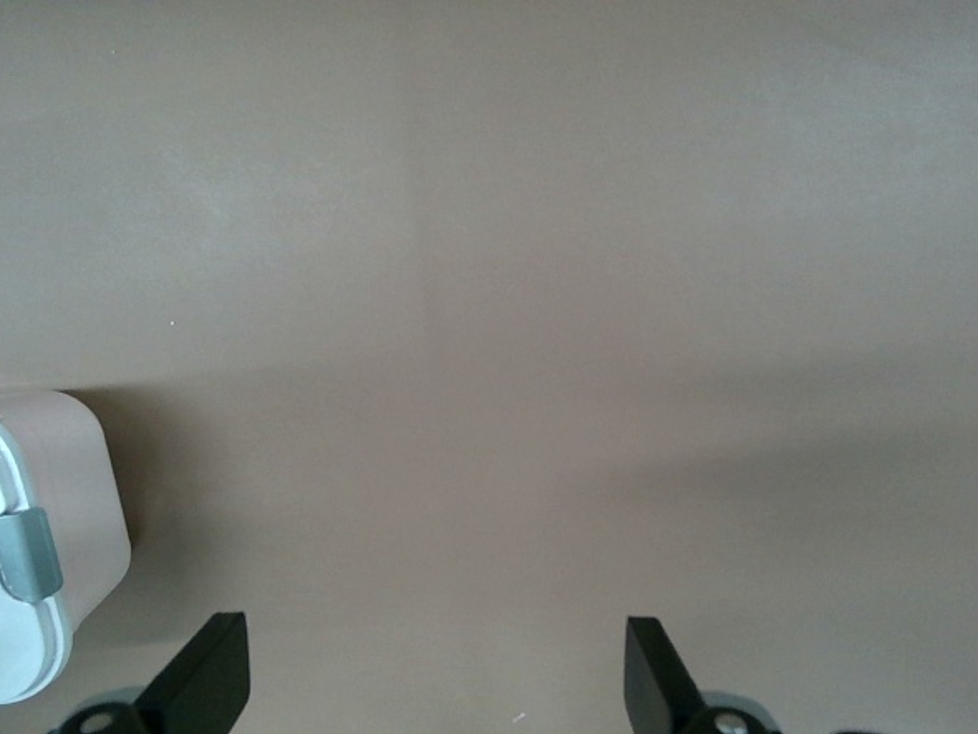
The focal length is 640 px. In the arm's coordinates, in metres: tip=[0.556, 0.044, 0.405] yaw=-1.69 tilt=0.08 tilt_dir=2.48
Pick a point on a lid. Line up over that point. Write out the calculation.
Lid: at (12, 633)
Spot straight below the gripper: (488, 383)
Error right in the picture: about -0.333 m
Error up in the picture: about -0.151 m
Picture right, in the arm's axes = (cos(yaw), sin(yaw)) = (cos(-1.69), sin(-1.69)) = (-0.119, -0.993)
Picture up, in the arm's axes = (-sin(yaw), cos(yaw)) = (0.993, -0.119)
Move = error right * picture right + error up * picture up = -0.333 * (-0.119, -0.993) + (-0.151) * (0.993, -0.119) = (-0.110, 0.349) m
New position = tip + move = (0.556, 0.044) + (-0.110, 0.349) = (0.446, 0.393) m
Length of the move = sqrt((-0.110)^2 + 0.349^2) = 0.366 m
Lined up to begin with (within 0.02 m)? 0.366 >= 0.02, so no
